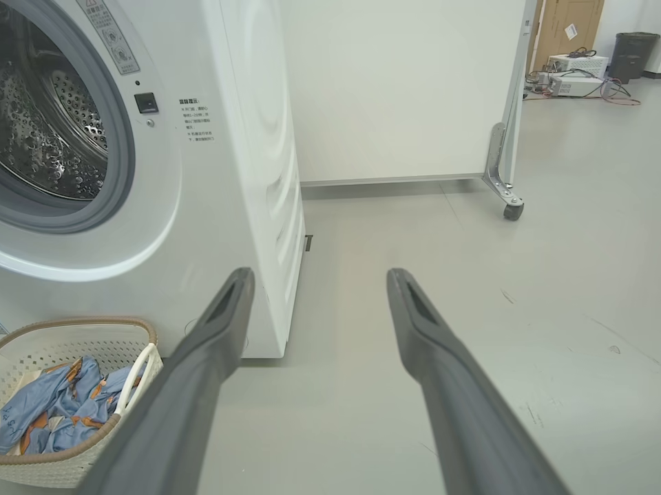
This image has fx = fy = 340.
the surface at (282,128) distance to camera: 67.5 centimeters
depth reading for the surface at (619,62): 237.5 centimeters
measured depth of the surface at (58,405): 45.9 centimeters
